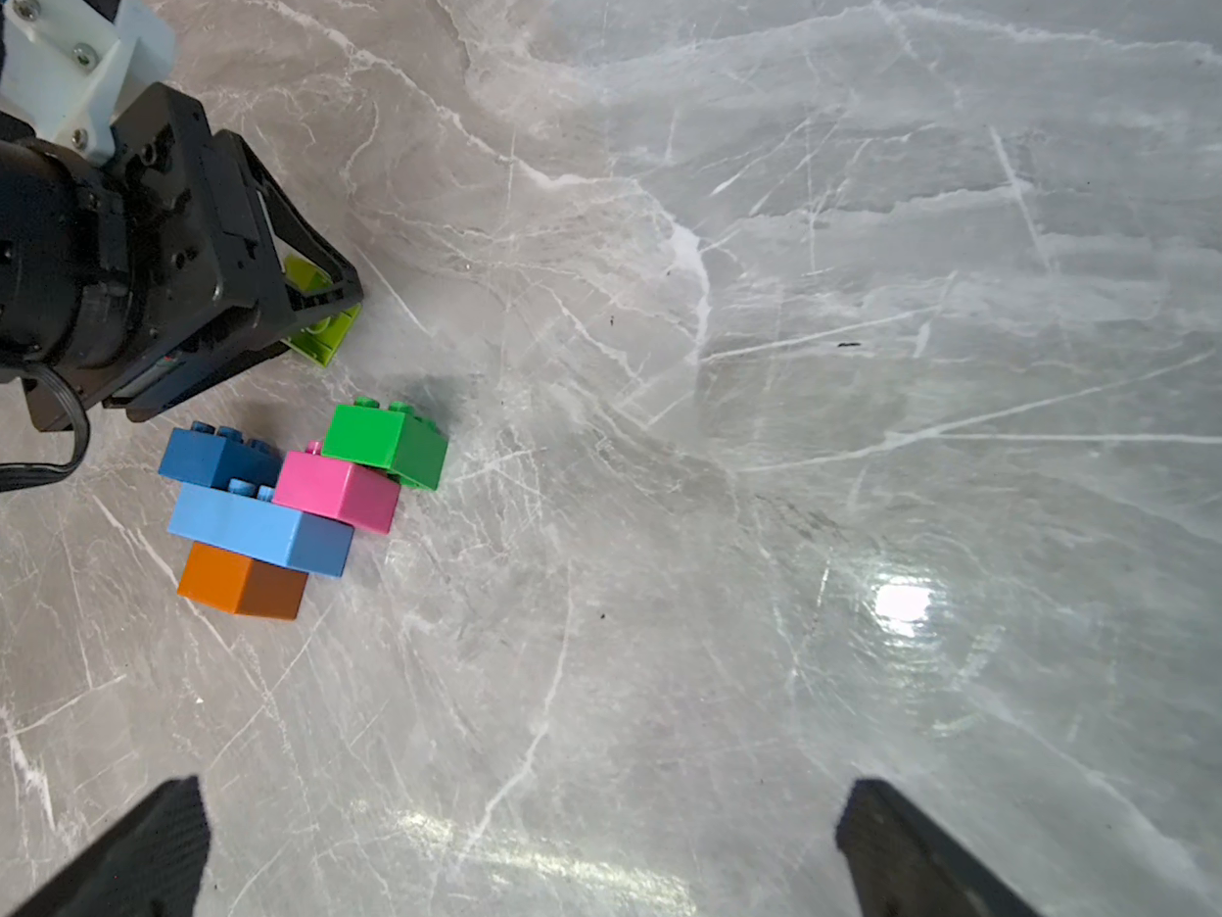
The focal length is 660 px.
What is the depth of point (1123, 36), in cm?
20.4
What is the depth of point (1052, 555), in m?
0.174
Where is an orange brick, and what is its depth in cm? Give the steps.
Pixel: (242, 583)
Edge pixels: (184, 569), (299, 603)
Size in the image = √((299 - 184)² + (603 - 569)²) = 120 px
Real size ≈ 4.3 cm
Distance = focal length × real size / size in the image = 660 × 4.3 / 120 = 23.6 cm
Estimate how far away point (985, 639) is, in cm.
17.5
